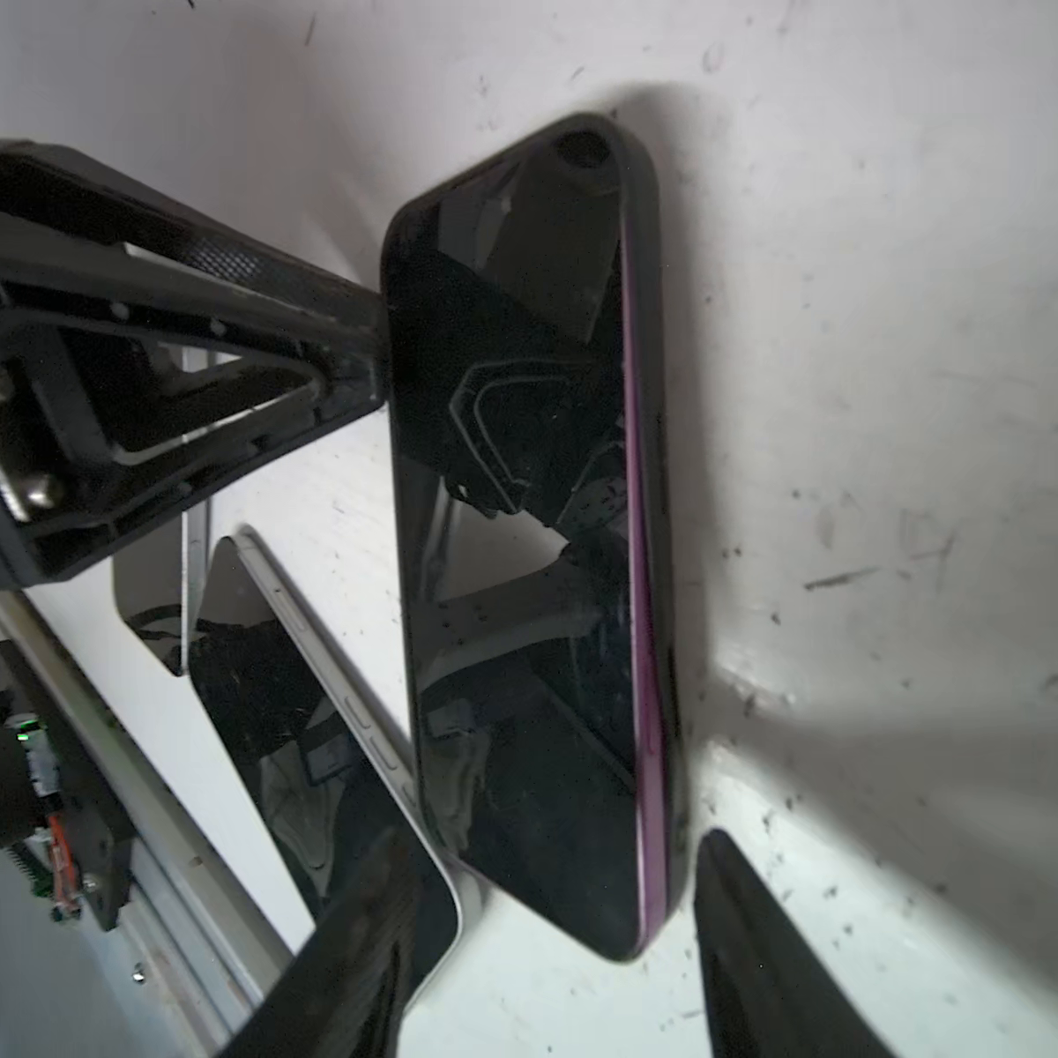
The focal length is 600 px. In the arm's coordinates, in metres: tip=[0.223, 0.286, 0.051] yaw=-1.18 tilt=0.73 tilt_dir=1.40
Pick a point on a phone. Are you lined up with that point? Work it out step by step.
Phone: at (518, 258)
Where the gripper would land if lowered vertically: (624, 791)
Offset right in the image ≈ -0.024 m
Offset up in the image ≈ 0.095 m
Image right, in the arm's axes = (cos(yaw), sin(yaw)) = (cos(-1.18), sin(-1.18)) = (0.381, -0.925)
Image up, in the arm's axes = (-sin(yaw), cos(yaw)) = (0.925, 0.381)
Move = offset right · image right + offset up · image up = -0.024 · (0.381, -0.925) + 0.095 · (0.925, 0.381) = (0.079, 0.058) m
Target = tip + move = (0.223, 0.286) + (0.079, 0.058) = (0.302, 0.344) m
Distance to move = √(0.079² + 0.058²) = 0.098 m
Lined up (within 0.02 m)? 0.098 ≥ 0.02, so no
